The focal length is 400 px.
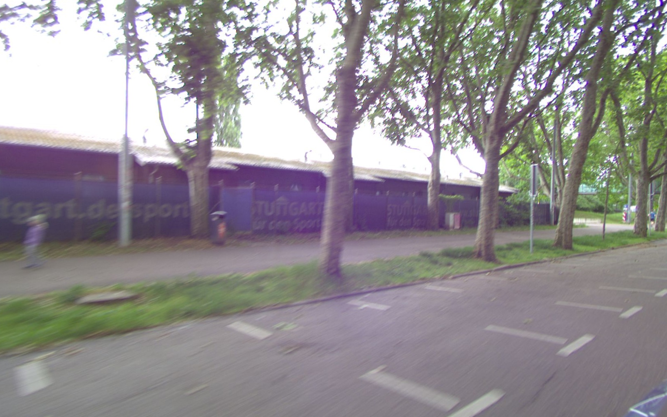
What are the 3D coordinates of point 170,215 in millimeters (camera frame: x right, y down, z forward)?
(-6015, 236, 14655)

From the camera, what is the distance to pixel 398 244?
1628cm

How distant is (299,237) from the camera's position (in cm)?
1677

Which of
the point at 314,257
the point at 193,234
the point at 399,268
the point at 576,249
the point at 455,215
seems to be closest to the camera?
the point at 314,257

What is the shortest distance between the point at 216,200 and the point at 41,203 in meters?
5.81

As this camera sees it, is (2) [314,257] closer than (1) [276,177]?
Yes

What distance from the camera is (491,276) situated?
1067cm

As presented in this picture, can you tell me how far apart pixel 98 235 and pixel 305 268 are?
7832 mm

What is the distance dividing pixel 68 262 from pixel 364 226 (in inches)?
566

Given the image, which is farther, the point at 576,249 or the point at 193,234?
the point at 576,249

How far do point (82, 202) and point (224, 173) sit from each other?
7.88 m

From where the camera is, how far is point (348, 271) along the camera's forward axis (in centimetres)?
979

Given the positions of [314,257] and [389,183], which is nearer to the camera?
[314,257]

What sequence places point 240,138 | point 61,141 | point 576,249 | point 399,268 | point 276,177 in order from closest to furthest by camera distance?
point 399,268
point 61,141
point 576,249
point 276,177
point 240,138

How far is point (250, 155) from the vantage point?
24.8 metres

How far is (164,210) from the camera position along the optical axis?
14526 millimetres

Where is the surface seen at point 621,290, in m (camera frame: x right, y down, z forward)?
(5.66, 1.56, 8.19)

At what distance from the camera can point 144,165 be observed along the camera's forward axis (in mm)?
17609

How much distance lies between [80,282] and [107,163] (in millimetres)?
11920

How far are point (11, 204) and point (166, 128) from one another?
5.16 meters

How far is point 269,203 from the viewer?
57.7ft

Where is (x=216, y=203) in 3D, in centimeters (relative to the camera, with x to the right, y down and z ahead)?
(-466, -17, 1592)

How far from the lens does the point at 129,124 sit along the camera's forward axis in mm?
12451
